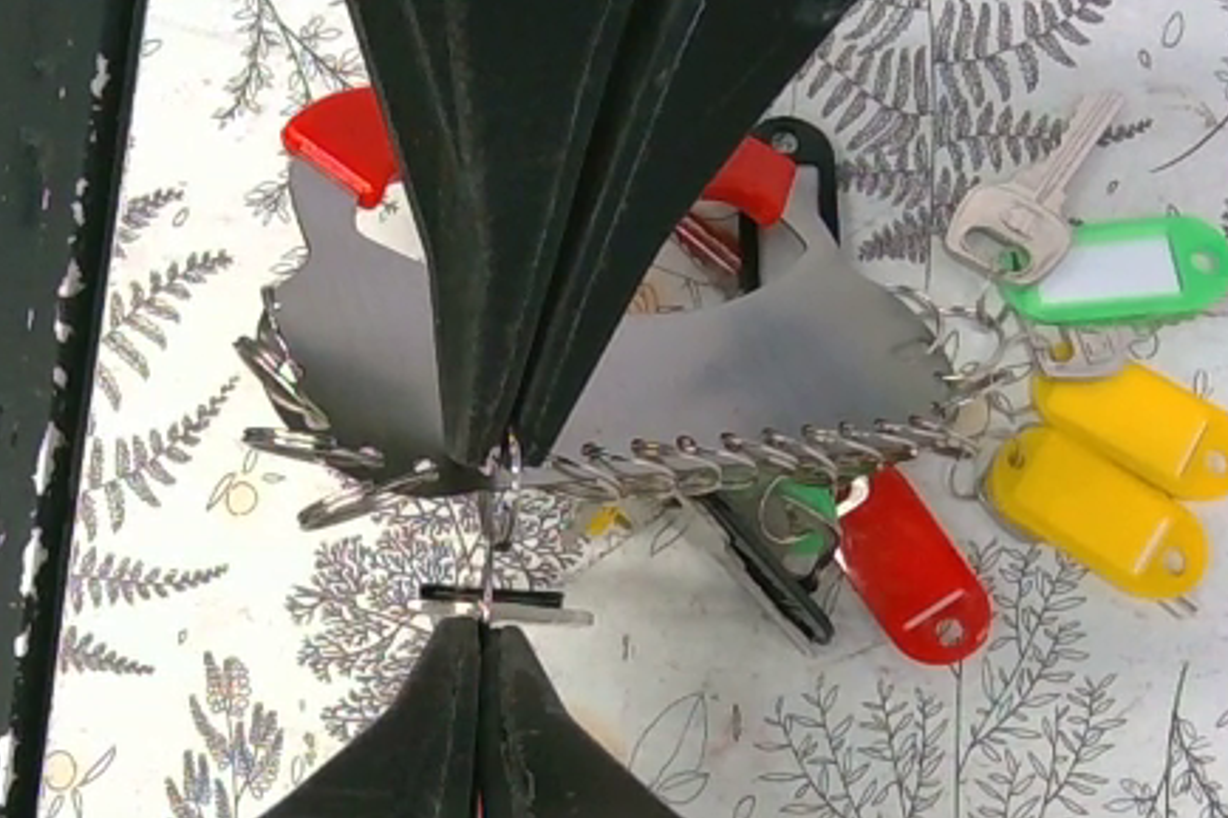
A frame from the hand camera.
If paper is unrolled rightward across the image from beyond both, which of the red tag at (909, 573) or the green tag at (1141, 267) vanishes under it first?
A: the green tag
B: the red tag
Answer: B
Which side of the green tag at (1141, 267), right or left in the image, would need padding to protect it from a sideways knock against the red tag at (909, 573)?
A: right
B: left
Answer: B
